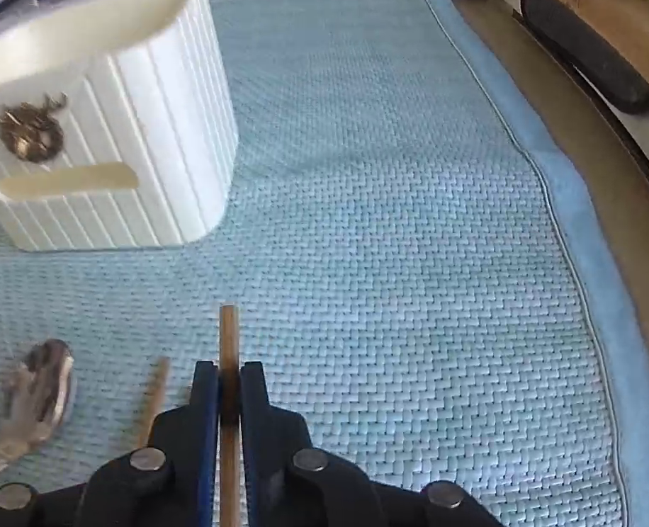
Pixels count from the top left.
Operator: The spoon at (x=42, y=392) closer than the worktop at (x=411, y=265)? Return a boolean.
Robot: True
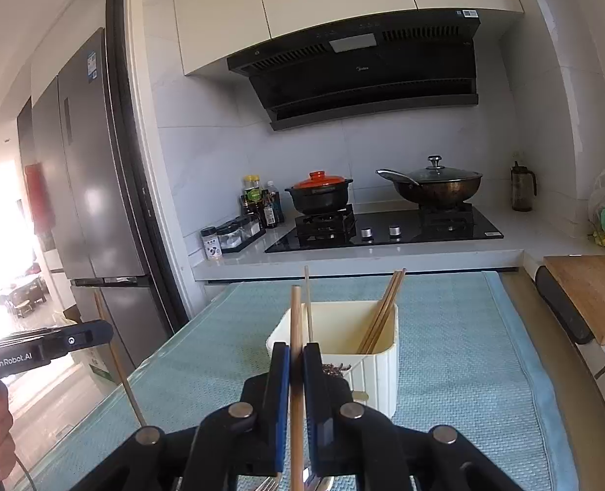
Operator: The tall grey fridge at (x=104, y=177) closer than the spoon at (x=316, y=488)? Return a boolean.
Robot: False
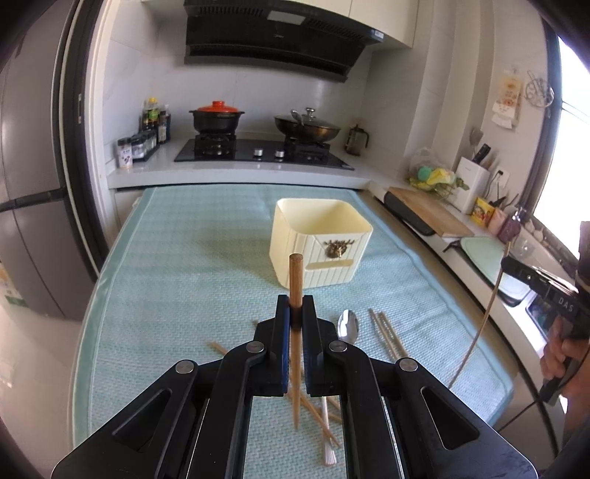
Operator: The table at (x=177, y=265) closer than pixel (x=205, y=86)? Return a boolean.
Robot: True
